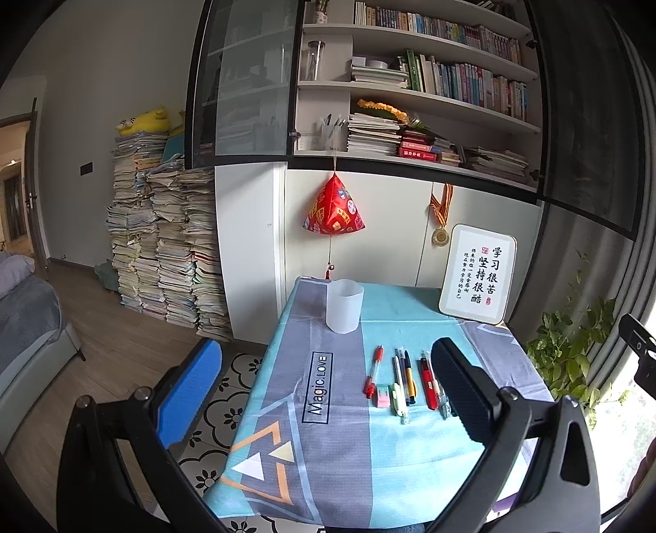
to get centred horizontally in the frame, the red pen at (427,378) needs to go left.
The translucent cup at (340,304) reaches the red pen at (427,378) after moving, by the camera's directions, 155 mm right, 128 mm down and 97 mm back.
